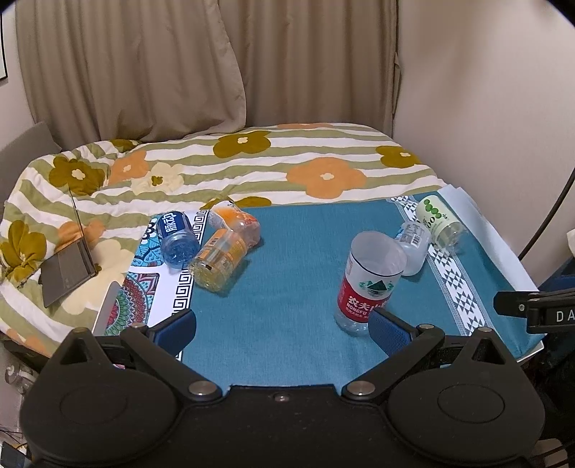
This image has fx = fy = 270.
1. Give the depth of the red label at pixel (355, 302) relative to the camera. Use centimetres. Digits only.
28.8
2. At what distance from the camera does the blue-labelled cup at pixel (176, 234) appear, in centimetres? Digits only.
39.5
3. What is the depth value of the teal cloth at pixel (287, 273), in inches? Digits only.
16.3
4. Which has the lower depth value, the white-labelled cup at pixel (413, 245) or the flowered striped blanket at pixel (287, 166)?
white-labelled cup
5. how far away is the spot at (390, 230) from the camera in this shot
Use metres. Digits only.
0.477
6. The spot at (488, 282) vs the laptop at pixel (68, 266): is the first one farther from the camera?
No
